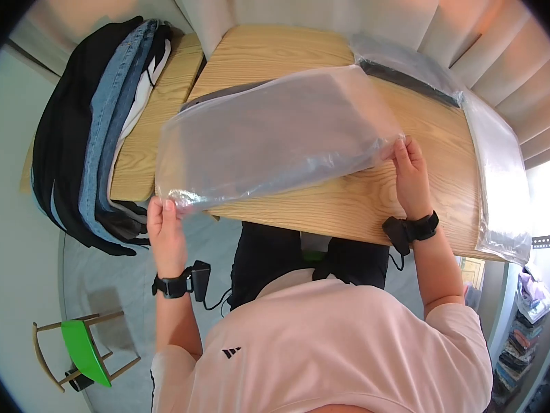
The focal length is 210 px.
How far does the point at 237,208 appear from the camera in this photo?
0.36 m

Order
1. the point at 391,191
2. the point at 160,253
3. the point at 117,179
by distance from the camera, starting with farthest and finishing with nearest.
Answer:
the point at 117,179 → the point at 391,191 → the point at 160,253

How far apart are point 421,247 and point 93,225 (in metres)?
0.69

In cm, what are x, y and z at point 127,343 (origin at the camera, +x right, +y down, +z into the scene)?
(-102.6, 92.7, 95.4)

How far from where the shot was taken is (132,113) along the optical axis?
40.8 cm

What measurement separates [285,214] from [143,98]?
0.47 metres

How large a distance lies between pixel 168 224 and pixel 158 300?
13.8cm

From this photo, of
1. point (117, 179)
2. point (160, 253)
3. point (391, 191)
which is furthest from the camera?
point (117, 179)

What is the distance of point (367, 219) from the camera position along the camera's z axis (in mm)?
348

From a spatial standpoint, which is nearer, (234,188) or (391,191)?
(234,188)

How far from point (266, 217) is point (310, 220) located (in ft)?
0.24

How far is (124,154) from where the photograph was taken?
414mm

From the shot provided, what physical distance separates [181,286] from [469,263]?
1.50m

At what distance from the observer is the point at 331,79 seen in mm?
315

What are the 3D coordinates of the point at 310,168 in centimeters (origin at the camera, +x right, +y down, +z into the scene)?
(4.9, -5.3, 29.0)

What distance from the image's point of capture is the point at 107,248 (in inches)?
23.31

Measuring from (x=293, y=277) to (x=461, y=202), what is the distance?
440 mm

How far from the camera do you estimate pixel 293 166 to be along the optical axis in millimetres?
291

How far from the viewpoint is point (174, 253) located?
0.923 feet

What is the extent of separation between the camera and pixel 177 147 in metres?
0.31

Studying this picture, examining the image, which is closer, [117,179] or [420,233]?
[420,233]

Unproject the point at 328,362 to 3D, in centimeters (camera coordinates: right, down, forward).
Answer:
(4.9, 14.3, 15.1)
